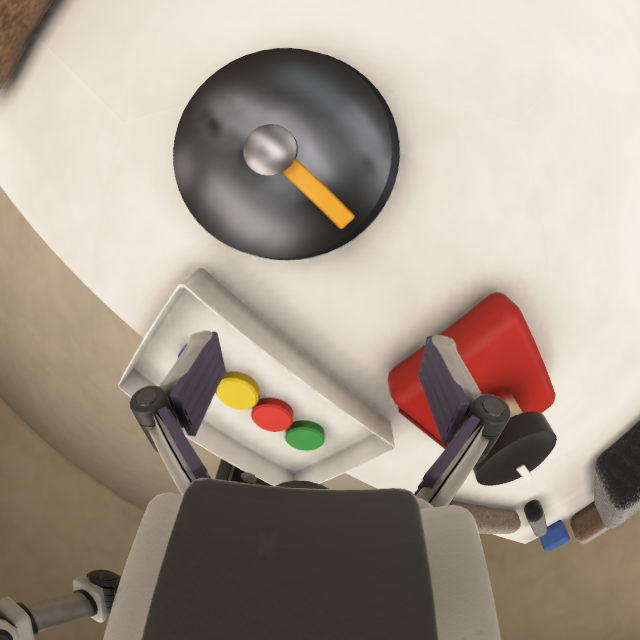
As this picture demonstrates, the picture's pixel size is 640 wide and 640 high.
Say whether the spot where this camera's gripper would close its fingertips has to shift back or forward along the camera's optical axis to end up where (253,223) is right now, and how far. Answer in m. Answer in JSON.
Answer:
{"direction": "forward", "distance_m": 0.071}

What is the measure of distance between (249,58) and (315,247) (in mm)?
161

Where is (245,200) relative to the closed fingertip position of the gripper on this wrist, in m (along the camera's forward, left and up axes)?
(0.061, 0.055, 0.104)

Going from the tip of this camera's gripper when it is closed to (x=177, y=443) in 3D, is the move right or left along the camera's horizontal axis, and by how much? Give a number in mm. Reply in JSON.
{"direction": "left", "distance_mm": 43}

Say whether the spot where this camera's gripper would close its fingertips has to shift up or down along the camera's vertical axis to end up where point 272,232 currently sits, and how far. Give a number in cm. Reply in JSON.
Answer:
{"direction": "up", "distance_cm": 8.2}

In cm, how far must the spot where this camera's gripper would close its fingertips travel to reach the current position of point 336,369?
23.2

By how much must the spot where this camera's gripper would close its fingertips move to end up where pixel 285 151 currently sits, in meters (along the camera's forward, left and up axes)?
(0.031, 0.023, 0.125)

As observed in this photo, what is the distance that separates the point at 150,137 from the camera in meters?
0.23

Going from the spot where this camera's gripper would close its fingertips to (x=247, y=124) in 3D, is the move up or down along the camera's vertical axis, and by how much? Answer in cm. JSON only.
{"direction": "up", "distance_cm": 15.2}

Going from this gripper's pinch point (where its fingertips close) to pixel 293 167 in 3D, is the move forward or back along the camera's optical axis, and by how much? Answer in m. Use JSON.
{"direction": "forward", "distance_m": 0.043}

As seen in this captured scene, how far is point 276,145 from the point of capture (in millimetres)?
164

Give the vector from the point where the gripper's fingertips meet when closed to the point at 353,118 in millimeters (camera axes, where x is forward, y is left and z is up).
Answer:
(31, -22, 155)

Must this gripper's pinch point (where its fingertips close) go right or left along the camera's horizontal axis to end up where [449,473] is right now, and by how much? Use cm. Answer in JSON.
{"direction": "right", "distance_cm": 3.5}

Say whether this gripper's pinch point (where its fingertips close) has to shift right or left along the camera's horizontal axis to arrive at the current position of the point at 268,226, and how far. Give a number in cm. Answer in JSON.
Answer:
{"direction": "left", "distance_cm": 3.9}

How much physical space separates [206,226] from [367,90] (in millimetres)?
162

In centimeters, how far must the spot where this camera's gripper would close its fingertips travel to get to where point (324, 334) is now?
20.1

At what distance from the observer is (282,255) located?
0.745 ft

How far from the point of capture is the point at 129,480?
2511mm

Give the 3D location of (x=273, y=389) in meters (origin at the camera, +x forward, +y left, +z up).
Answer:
(0.380, 0.062, -0.093)

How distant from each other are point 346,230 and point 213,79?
0.16 metres
